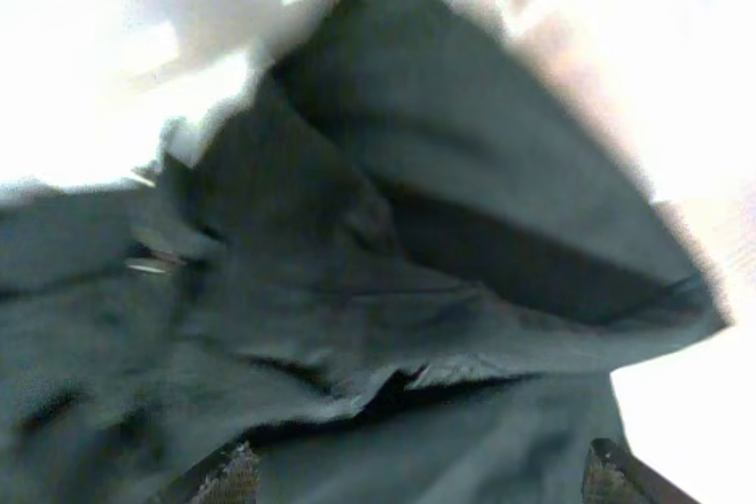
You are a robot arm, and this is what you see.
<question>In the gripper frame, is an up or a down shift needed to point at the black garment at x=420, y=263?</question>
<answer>Down.</answer>
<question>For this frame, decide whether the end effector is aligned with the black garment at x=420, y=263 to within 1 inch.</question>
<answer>No.</answer>
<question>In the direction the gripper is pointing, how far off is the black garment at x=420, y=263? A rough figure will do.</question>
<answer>0.18 meters.</answer>
